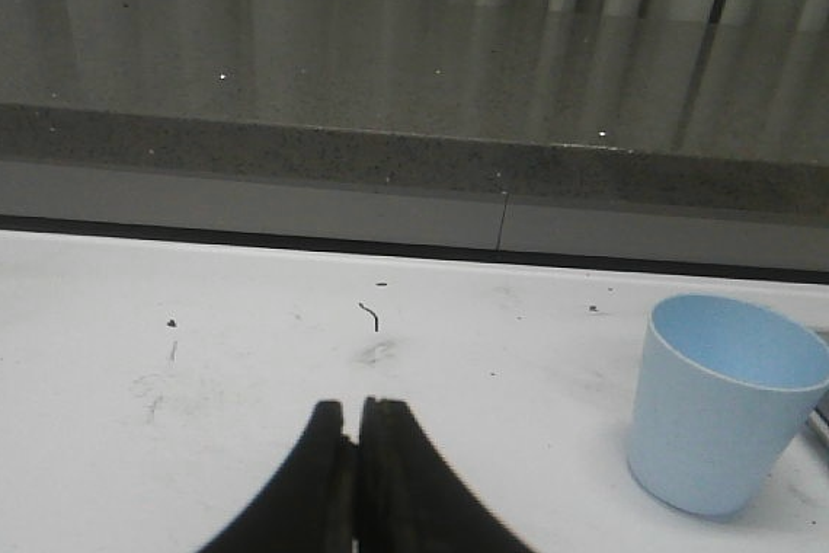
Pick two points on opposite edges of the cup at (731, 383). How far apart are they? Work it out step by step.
Actual span: about 10.4 cm
Edges: (705, 517), (748, 303)
Span in the image = sqrt((748 - 705)^2 + (517 - 303)^2) = 218 px
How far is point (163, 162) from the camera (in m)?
0.51
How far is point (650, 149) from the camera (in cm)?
50.5
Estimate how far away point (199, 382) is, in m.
0.40
